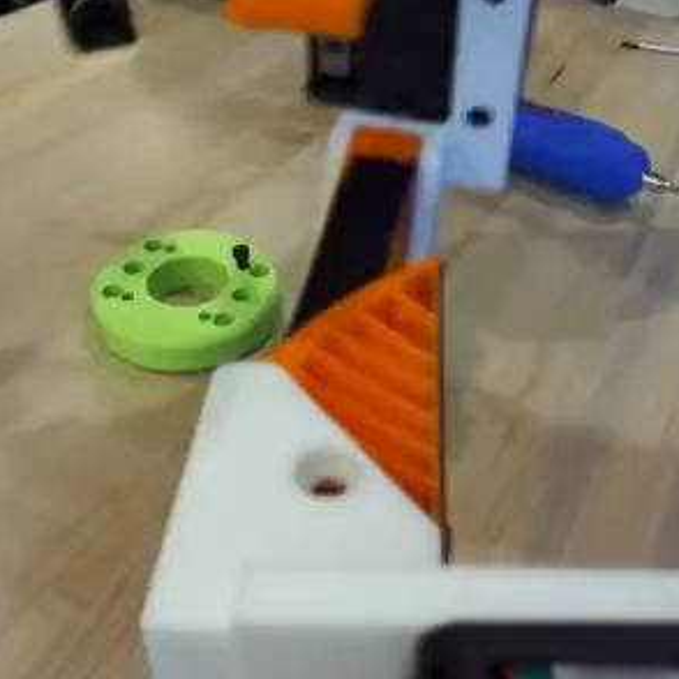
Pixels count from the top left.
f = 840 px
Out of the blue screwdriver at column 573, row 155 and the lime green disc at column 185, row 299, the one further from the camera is the blue screwdriver.
